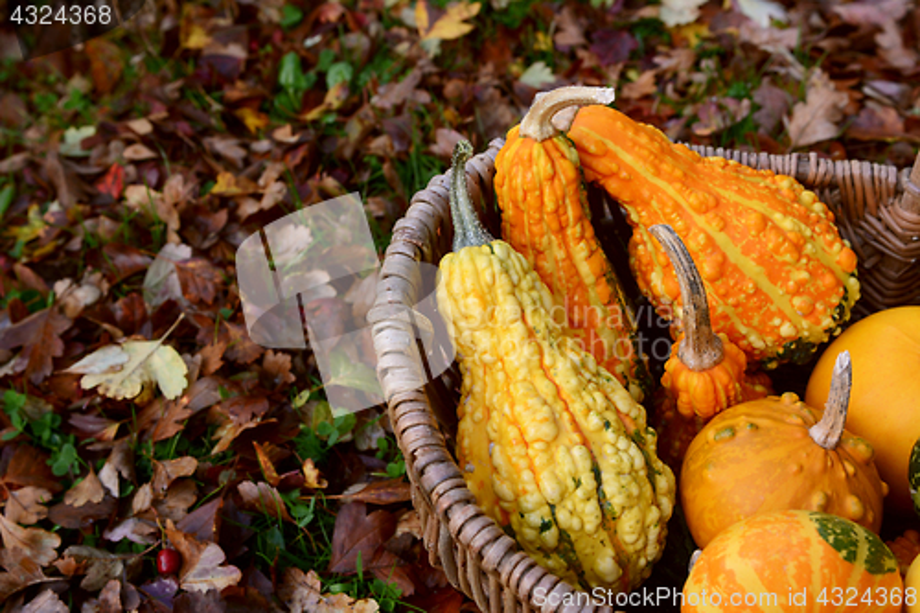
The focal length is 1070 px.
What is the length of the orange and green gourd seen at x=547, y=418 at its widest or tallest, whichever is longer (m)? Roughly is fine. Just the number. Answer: 0.18
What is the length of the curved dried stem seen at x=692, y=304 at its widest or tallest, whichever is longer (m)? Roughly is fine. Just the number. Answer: 0.06
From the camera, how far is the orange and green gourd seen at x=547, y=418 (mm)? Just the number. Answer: 402
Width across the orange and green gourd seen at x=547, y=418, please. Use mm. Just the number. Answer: 69
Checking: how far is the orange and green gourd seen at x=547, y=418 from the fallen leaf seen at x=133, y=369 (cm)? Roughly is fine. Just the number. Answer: 26
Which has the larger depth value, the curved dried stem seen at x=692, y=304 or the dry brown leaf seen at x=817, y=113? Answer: dry brown leaf
